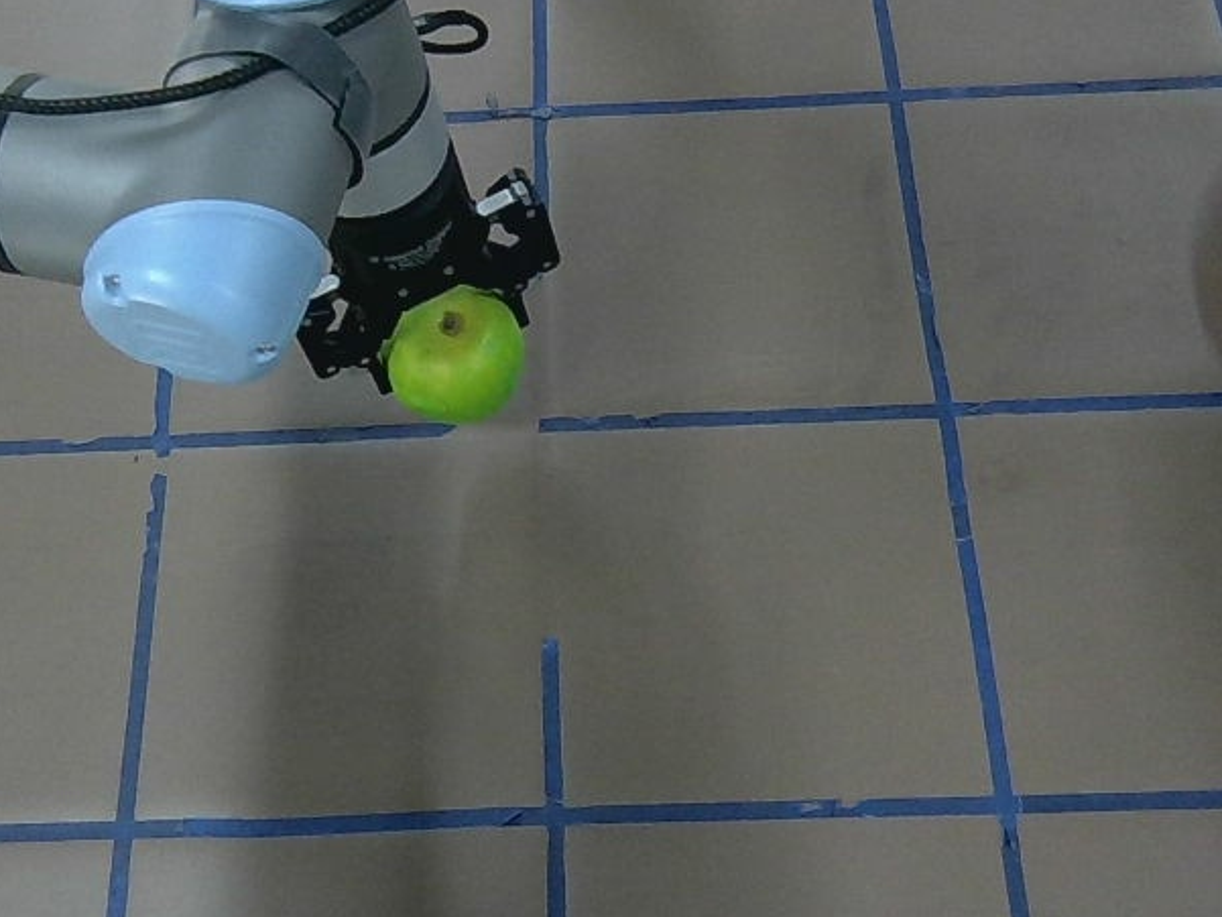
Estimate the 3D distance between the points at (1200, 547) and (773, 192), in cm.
34.4
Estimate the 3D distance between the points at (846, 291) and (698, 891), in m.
0.39
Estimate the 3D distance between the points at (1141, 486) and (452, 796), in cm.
44.6
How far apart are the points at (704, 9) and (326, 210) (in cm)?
58.0
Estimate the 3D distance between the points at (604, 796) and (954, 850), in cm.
19.1
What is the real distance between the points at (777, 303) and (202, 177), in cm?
50.7
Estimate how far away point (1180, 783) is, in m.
0.77
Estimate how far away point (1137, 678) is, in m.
0.80
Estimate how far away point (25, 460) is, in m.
0.90
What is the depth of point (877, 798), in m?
0.78
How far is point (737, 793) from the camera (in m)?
0.79
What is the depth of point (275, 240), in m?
0.49
